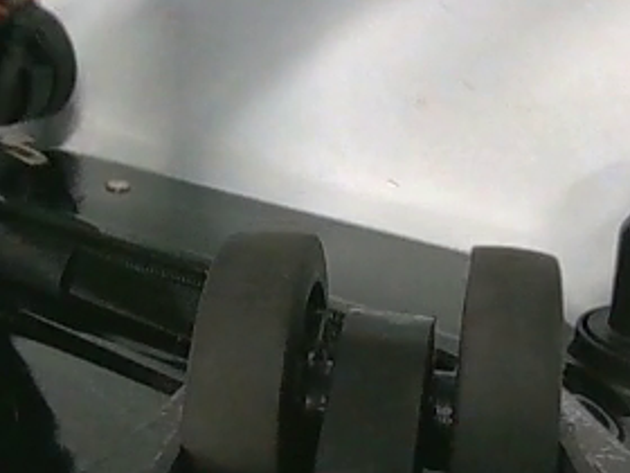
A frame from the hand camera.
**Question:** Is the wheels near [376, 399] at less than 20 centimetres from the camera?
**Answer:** yes

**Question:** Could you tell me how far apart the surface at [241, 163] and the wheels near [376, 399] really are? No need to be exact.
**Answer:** I get 26 centimetres.

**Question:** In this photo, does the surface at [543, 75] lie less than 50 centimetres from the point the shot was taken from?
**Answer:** yes

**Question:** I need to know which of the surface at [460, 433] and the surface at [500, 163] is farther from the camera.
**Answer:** The surface at [500, 163].

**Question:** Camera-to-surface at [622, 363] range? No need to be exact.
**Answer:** Estimated at 23 centimetres.

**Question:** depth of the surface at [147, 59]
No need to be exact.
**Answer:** The depth is 37 centimetres.

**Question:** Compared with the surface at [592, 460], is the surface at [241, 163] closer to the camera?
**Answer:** no

